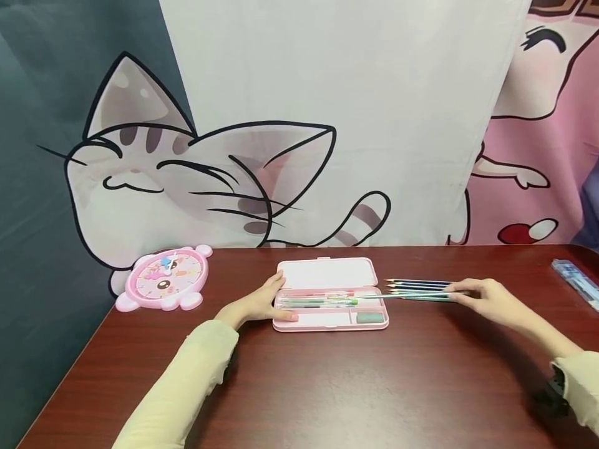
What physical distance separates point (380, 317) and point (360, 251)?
0.675ft

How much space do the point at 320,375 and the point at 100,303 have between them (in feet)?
1.436

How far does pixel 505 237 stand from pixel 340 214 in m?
0.373

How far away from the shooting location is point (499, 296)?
1.409 feet

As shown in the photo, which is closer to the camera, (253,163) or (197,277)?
(253,163)

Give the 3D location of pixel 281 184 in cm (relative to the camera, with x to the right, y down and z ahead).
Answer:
(-3.7, -8.9, 58.7)

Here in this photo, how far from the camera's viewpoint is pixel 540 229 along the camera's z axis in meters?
0.637

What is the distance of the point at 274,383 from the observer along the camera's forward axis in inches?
17.32

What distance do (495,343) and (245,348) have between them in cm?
41.0

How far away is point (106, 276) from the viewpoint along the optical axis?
1.869 ft

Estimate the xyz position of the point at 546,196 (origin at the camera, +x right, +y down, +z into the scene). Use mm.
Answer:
(495, -63, 588)

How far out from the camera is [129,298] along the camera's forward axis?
1.903 ft

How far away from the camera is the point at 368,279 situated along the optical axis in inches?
22.73

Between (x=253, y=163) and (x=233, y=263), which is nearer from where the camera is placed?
(x=253, y=163)

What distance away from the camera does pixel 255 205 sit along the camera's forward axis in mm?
625

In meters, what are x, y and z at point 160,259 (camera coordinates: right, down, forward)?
(-0.319, 0.089, 0.664)

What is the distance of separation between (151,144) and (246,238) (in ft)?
0.953

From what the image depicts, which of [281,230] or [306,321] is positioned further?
[281,230]

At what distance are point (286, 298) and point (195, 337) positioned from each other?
21.6 cm

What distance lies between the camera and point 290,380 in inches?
17.36

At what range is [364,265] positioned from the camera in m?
0.609
